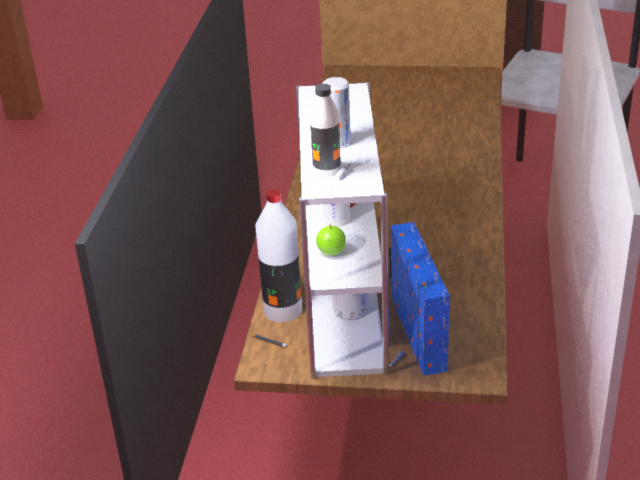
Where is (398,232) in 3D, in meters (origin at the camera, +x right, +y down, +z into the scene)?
(0.169, -0.016, 2.300)

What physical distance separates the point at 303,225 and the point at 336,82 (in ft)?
0.966

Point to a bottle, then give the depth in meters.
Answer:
[325,133], 1.985 meters

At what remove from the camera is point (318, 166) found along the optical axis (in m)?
2.030

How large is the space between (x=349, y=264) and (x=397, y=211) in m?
0.604

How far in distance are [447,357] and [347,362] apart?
8.23 inches

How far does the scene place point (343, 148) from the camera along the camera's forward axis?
2.129m

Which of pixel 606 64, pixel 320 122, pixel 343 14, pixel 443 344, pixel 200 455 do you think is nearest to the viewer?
pixel 320 122

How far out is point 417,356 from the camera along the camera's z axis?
7.358ft

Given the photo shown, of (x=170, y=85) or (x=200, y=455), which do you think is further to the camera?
(x=200, y=455)

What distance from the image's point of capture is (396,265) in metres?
2.327

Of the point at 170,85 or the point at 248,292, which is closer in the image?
the point at 170,85

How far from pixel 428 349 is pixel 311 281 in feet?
0.925

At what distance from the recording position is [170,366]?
2715 mm

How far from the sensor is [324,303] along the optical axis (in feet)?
7.892

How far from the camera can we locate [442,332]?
2156mm

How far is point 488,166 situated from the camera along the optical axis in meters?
2.905

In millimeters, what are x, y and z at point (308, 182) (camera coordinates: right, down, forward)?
(-22, -109, 2025)
